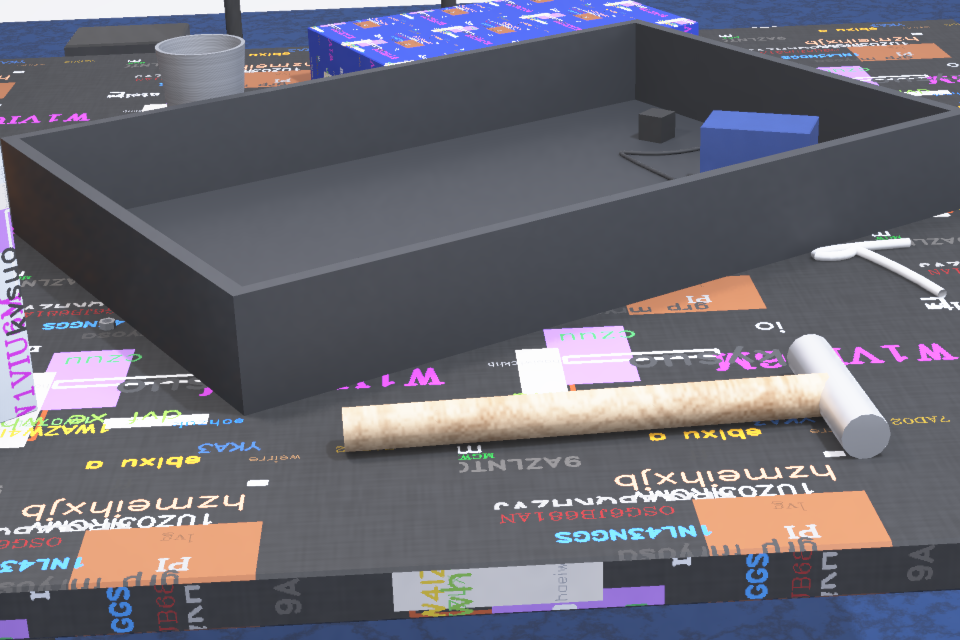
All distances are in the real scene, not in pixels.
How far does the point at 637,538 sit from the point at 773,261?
39.8cm

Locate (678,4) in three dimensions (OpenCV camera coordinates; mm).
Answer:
(645, -1025, 5599)

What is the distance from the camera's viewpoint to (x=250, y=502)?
905mm

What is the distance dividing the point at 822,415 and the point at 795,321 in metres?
0.155

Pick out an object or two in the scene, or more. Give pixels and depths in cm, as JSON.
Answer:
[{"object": "cube", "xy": [656, 125], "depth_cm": 146.1}]

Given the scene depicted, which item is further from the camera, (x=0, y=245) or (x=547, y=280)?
(x=547, y=280)

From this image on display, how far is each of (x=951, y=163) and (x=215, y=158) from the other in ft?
1.868

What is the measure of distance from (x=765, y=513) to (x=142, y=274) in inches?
17.23

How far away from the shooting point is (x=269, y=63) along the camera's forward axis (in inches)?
70.02

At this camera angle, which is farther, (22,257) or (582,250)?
(22,257)

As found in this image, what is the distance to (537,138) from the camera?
1.490 meters

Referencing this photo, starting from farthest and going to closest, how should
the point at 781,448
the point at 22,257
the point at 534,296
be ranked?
the point at 22,257
the point at 534,296
the point at 781,448

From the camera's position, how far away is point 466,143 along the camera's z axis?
148.3 cm

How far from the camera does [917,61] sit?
5.588ft

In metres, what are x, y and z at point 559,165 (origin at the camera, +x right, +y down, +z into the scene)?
(0.065, -0.127, 1.417)

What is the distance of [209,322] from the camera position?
3.325ft

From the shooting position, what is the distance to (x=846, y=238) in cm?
123.7

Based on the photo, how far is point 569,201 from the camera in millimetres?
1331
